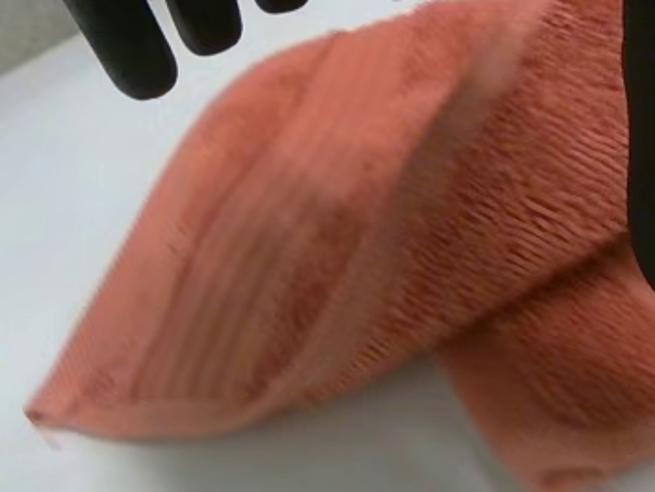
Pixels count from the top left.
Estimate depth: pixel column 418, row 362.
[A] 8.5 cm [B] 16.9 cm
[B] 16.9 cm

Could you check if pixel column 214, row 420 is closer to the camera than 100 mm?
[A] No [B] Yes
[A] No

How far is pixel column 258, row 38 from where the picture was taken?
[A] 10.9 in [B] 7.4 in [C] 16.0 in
[C] 16.0 in

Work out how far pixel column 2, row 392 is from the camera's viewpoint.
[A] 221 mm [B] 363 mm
[A] 221 mm

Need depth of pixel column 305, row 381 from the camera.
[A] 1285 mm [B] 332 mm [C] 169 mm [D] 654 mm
[C] 169 mm

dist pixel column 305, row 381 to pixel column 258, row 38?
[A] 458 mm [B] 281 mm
[B] 281 mm

